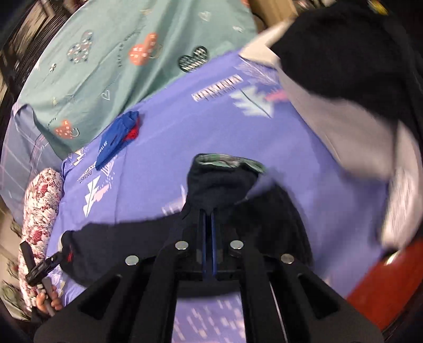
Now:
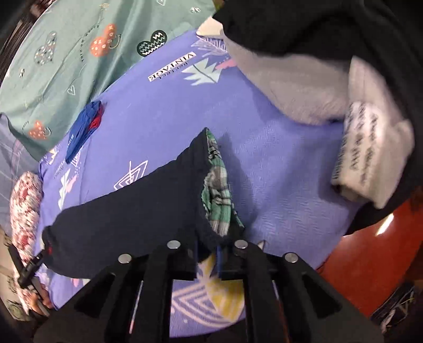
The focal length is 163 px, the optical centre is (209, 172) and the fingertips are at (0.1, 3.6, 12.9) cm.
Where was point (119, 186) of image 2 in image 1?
[169, 211]
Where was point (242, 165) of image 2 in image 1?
[305, 214]
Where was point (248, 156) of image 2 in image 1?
[310, 206]
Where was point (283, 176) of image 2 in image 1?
[339, 227]
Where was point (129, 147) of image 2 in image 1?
[174, 168]
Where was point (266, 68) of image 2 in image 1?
[321, 112]
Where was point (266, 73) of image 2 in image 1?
[322, 118]
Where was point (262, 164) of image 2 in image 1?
[322, 214]
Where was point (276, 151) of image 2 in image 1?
[334, 203]
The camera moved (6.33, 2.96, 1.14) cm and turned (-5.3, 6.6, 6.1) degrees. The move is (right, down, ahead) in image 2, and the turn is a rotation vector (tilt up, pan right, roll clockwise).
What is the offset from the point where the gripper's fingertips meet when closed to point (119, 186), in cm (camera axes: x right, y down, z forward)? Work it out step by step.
In image 1: (169, 211)
Lens distortion: too large to triangulate
Depth by eye ≈ 26.2 cm
Right of the camera ≈ -16.4 cm
Down from the camera ≈ 2.5 cm
From the fingertips = (right, down, depth) - fingertips = (-16.4, 2.5, 26.2) - (0.1, 3.6, 12.9) = (-16.5, -1.1, 13.3) cm
If I closed now, would that point be between the fingertips? no
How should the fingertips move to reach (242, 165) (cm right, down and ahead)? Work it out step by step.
In image 1: (305, 214)
Lens distortion: too large to triangulate
Depth by eye ≈ 17.3 cm
Right of the camera = (x - centre x) × depth / focal length = (242 - 209) × 17.3 / 163 = 3.5 cm
Down from the camera = (y - centre y) × depth / focal length = (165 - 172) × 17.3 / 163 = -0.7 cm
From the fingertips = (right, down, depth) - fingertips = (3.5, -0.7, 17.3) - (0.1, 3.6, 12.9) = (3.4, -4.3, 4.4) cm
If I closed now, would that point be between the fingertips? no
